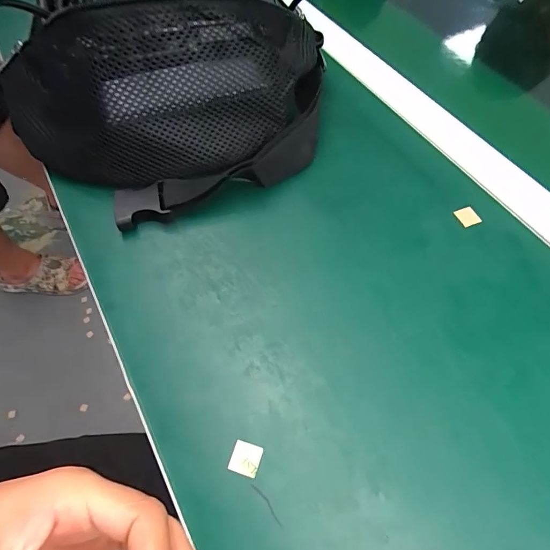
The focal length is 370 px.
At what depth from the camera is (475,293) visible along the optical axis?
25.2 centimetres

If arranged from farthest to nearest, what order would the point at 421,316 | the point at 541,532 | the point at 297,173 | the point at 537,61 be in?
the point at 537,61
the point at 297,173
the point at 421,316
the point at 541,532

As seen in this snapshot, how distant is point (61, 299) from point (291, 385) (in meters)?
0.96

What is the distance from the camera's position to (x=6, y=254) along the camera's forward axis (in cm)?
93.9

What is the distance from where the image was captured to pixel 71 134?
285mm

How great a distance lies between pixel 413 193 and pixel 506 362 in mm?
143

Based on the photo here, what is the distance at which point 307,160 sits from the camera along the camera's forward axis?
12.34 inches

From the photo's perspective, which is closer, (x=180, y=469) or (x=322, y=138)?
(x=180, y=469)

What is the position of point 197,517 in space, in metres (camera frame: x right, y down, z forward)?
(-0.040, 0.124, 0.191)

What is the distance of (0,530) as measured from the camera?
153 mm

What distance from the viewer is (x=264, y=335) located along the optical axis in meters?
0.24

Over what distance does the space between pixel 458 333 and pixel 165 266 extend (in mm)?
201

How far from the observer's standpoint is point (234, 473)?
201 millimetres

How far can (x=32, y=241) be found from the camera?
3.508 feet

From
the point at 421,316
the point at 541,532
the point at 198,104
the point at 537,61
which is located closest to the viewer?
the point at 541,532

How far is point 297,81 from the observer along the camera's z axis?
0.30m

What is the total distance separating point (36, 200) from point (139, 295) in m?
1.11

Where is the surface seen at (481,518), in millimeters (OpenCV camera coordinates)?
(105, 123, 190)

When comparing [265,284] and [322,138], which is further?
[322,138]

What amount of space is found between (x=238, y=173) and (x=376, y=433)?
198mm

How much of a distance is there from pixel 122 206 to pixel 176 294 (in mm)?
84

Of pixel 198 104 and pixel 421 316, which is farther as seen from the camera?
pixel 198 104

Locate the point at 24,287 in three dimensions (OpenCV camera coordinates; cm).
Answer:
(-66.3, 3.3, 99.3)
